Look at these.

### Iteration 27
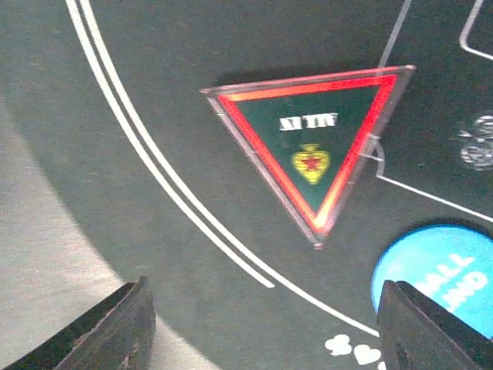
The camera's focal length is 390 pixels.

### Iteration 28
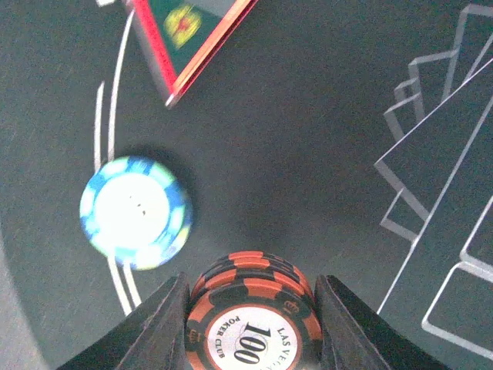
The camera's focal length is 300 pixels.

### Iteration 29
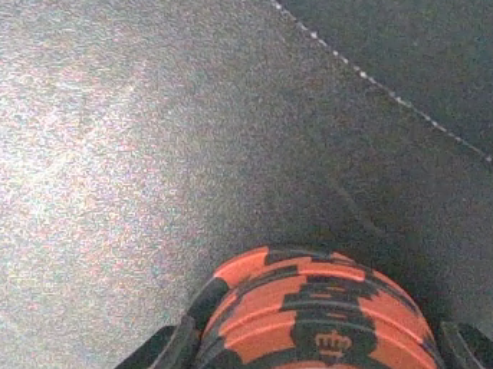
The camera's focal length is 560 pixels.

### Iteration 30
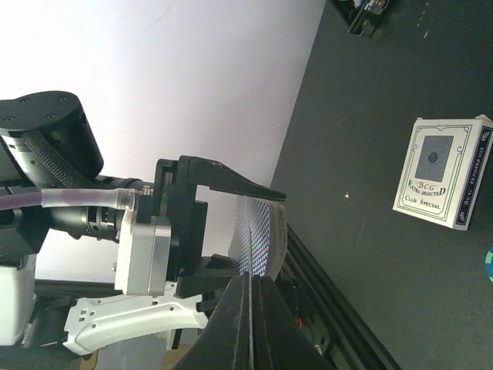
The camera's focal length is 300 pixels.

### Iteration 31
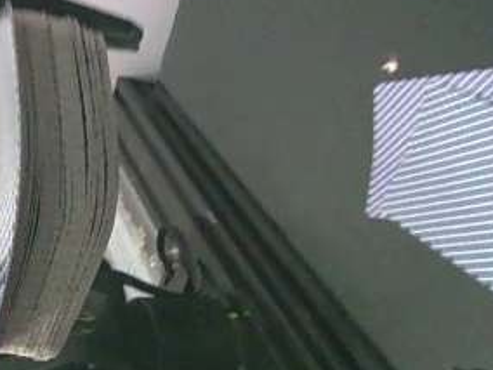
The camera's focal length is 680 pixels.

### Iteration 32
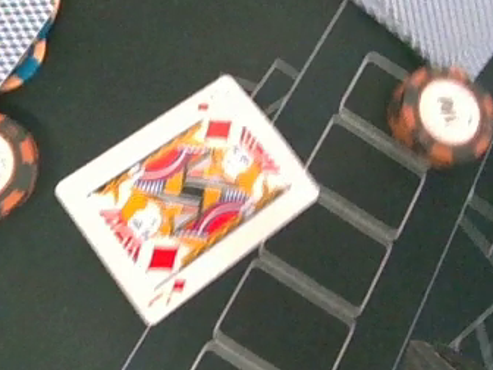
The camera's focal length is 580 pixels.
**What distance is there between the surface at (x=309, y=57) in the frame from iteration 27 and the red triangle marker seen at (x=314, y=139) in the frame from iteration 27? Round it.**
3 cm

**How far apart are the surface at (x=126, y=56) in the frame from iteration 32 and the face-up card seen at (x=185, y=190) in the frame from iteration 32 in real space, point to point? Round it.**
6 cm

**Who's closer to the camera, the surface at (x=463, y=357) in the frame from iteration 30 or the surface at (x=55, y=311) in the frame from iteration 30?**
the surface at (x=463, y=357) in the frame from iteration 30

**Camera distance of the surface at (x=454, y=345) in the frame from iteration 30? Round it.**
24 cm

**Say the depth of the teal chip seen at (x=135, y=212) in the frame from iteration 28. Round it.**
12 cm

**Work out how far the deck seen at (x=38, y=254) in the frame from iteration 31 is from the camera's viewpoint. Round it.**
11 cm

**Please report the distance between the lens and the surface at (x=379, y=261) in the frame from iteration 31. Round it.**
32 cm

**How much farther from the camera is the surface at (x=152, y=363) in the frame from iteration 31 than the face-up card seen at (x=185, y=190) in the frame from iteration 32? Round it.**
12 cm

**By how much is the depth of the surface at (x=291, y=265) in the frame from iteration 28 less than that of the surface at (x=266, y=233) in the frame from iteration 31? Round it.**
31 cm

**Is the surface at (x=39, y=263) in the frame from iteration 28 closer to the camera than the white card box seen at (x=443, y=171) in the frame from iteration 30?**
yes

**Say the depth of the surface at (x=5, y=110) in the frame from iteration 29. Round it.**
10 cm

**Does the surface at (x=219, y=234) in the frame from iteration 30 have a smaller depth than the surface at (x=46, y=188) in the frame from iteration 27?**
no

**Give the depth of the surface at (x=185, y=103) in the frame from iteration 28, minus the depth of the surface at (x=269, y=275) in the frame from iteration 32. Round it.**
-10 cm

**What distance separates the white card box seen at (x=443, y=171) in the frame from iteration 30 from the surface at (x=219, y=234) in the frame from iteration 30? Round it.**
57 cm

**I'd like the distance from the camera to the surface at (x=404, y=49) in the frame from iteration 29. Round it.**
8 cm

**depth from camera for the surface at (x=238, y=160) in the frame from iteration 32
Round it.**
23 cm

